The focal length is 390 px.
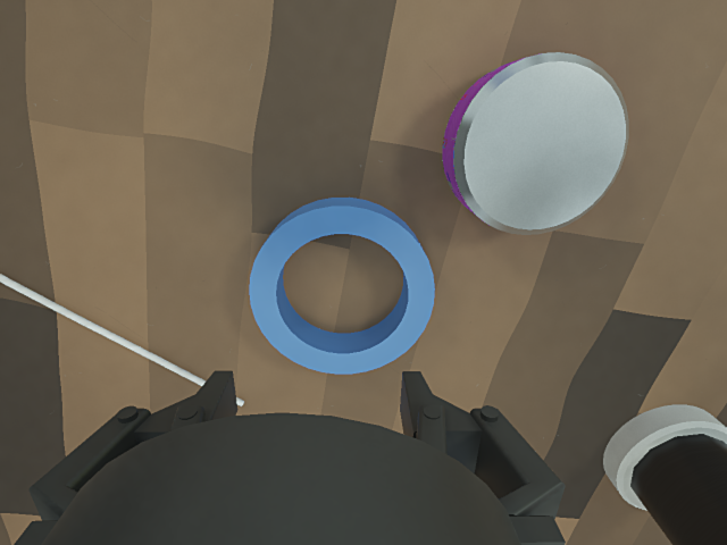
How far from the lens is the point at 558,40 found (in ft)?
0.664

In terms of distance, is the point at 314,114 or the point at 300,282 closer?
the point at 314,114

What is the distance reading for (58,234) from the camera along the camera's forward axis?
0.767 ft

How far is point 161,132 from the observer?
0.214 metres

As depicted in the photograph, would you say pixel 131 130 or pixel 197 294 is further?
pixel 197 294

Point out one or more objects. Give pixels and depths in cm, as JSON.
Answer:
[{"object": "can", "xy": [536, 142], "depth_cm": 18.7}]

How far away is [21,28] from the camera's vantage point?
0.195 m

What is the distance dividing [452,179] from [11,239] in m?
0.258

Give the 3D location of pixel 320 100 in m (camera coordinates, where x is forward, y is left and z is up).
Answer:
(0.210, 0.023, 0.092)

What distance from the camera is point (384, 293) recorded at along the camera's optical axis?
0.253 metres

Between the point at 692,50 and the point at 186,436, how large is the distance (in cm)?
28.3

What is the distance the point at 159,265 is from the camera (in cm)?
24.2

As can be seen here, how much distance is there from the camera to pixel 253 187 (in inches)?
8.91

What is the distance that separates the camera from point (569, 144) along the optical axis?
0.188m

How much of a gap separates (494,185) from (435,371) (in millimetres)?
140

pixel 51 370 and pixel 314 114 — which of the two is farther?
pixel 51 370

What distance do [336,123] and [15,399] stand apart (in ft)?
0.958

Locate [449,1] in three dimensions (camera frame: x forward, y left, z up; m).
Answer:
(0.195, -0.042, 0.134)
